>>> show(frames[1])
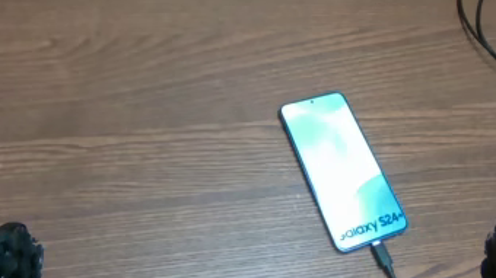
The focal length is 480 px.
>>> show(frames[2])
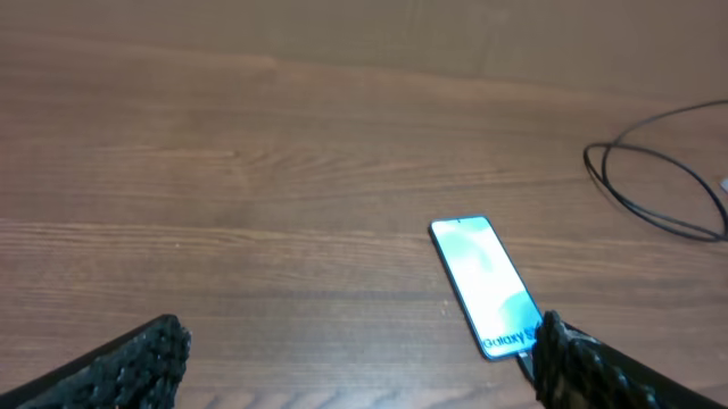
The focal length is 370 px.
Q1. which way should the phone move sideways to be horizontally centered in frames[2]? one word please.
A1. left

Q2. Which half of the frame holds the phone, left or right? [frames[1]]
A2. right

